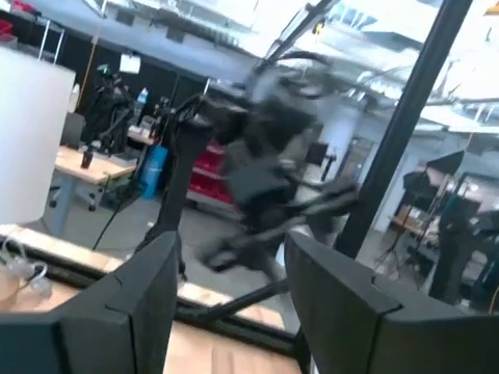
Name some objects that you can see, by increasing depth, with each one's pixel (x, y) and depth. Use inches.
black office chair: [75, 124], 89.8 in
wooden desk: [404, 219], 188.9 in

